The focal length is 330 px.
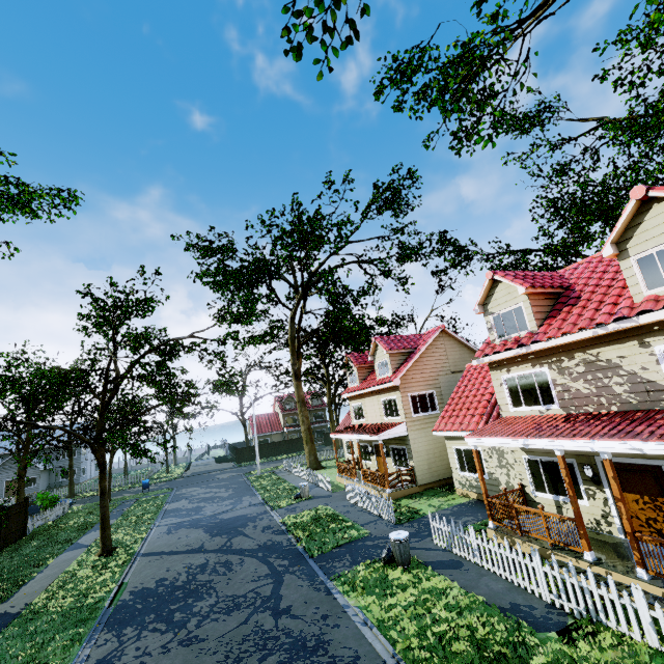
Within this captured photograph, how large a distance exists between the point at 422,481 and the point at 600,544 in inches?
402

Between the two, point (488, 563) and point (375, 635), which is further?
point (488, 563)

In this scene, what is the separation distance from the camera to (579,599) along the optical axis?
7.39 m

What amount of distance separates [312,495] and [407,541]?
12.8 meters

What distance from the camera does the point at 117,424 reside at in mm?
17625

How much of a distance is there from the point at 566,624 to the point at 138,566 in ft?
52.6

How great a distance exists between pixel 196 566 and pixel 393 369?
547 inches

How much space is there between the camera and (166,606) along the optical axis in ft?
35.4

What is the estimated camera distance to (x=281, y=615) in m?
9.32

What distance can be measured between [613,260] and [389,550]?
12726 millimetres

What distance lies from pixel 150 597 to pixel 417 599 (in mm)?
9291

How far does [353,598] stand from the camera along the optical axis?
9.68 m

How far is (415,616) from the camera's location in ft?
27.3

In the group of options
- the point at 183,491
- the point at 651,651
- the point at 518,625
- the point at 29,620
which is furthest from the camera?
the point at 183,491

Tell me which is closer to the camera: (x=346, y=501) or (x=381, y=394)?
(x=346, y=501)

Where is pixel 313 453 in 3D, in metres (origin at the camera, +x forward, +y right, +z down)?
(32.12, -1.76, 11.80)

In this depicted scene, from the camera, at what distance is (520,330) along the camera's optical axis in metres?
12.3

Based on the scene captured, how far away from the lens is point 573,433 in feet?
29.8

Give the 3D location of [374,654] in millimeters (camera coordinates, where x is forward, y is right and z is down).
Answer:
(7391, 935, 7171)

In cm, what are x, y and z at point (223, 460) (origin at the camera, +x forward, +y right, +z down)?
(5825, -1902, 2248)

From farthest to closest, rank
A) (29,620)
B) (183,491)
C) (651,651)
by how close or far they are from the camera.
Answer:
(183,491) > (29,620) > (651,651)

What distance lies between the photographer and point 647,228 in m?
8.62

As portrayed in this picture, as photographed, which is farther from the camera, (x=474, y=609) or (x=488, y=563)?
(x=488, y=563)
